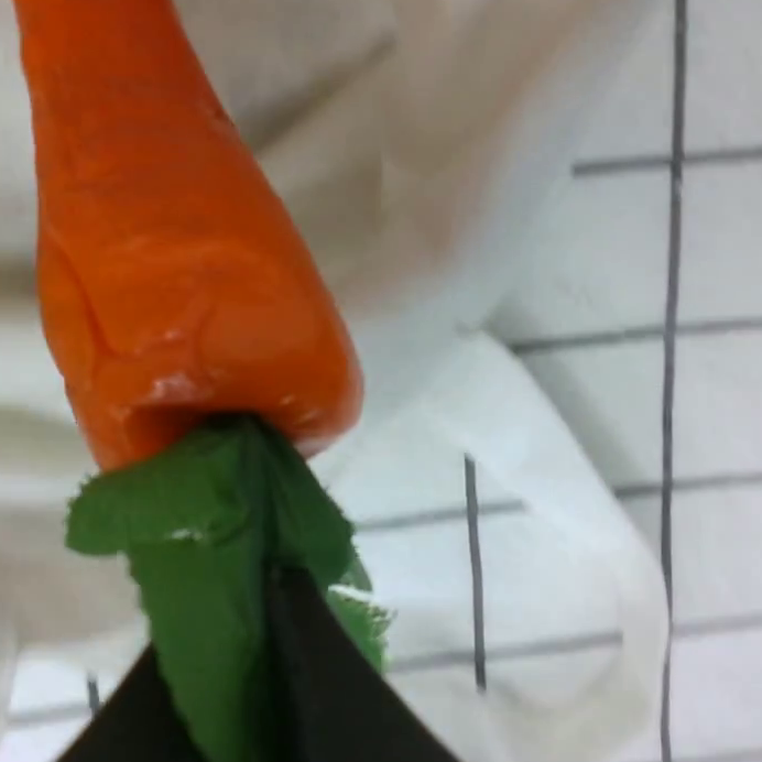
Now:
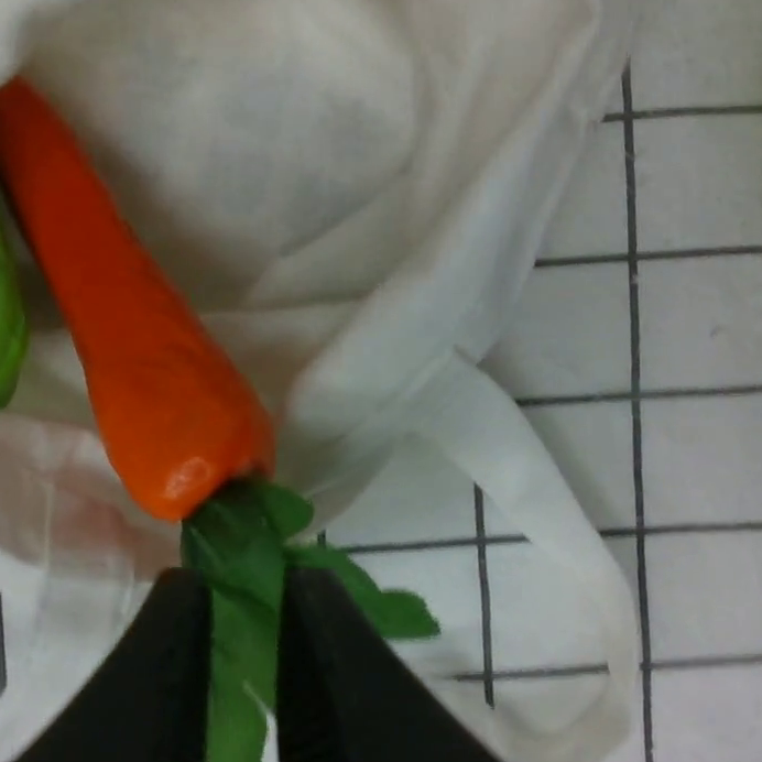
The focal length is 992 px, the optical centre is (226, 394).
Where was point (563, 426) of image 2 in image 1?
[576, 372]
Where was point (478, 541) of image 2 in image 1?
[468, 514]
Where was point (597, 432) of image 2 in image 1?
[619, 376]
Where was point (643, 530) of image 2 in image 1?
[670, 485]
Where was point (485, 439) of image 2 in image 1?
[481, 402]
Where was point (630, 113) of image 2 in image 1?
out of view
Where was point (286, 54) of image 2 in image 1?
out of view
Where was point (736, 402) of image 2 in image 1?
out of view
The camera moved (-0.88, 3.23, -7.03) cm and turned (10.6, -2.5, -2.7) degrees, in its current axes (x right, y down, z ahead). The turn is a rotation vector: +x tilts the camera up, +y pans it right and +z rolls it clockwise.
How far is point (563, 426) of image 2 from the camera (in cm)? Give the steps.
Same point in image 1: (576, 372)
Lens distortion: small
Corrected for the turn = (576, 372) rotated by (-10.6, 2.5, 2.7) degrees = (627, 576)
Shift in y = 576 - 426 = 150 px
Pixels from centre = 576 - 394 = 182 px
Depth = (focal length * move down - pixels from centre * move ahead) / shift = (992 * 3.23 - 182 * (-7.03)) / 150 = (3204.16 - (-1279.46)) / 150 = 4483.62 / 150 = 29.9 cm
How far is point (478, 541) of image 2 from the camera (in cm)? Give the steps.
Same point in image 1: (468, 514)
Lens distortion: small
Corrected for the turn = (468, 514) rotated by (-10.6, 2.5, 2.7) degrees = (515, 723)
Shift in y = 723 - 541 = 182 px
Pixels from centre = 723 - 394 = 329 px
Depth = (focal length * move down - pixels from centre * move ahead) / shift = (992 * 3.23 - 329 * (-7.03)) / 182 = (3204.16 - (-2312.87)) / 182 = 5517.03 / 182 = 30.3 cm
